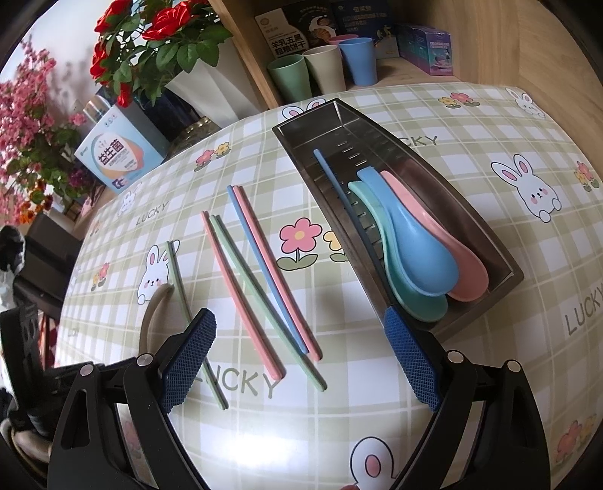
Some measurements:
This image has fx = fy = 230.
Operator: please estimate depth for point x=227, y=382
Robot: About 17.0 centimeters.
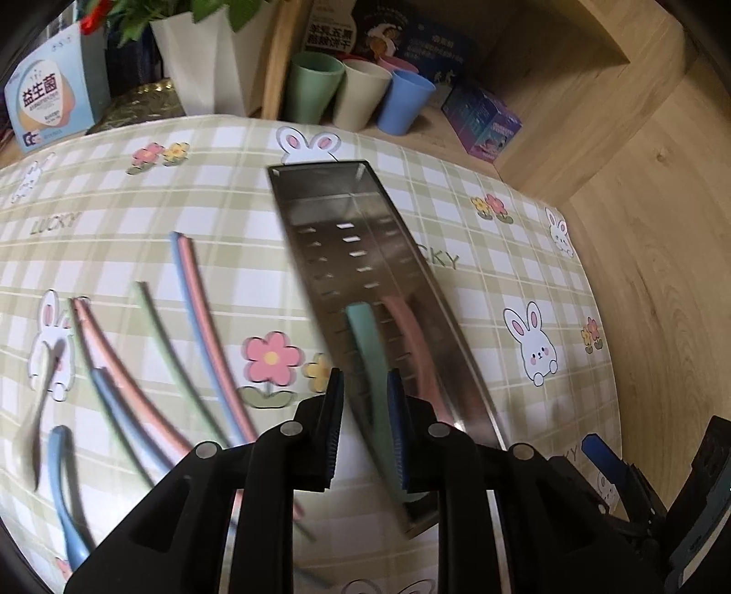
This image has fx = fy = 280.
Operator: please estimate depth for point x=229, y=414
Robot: About 16.1 centimeters.
